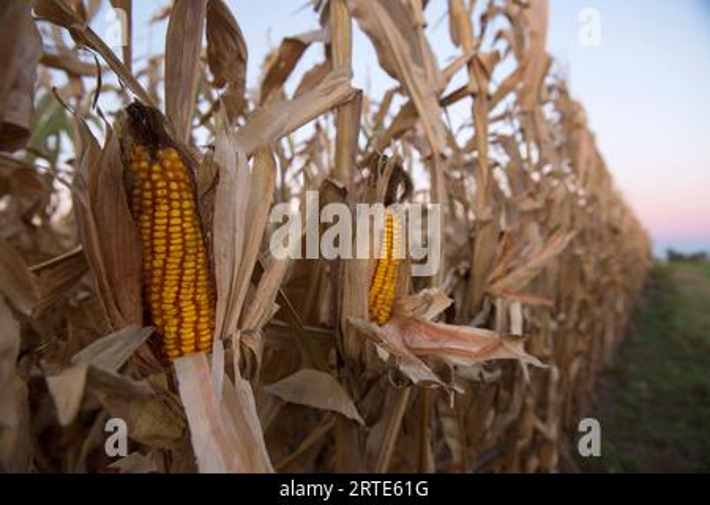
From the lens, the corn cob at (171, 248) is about 60.8 cm away.
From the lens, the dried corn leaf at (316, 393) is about 76.9 cm away.
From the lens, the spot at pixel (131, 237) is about 62.2 cm away.
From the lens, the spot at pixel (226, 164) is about 62.8 cm away.
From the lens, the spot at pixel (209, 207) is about 63.7 cm away.
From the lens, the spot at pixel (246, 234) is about 66.4 cm away.
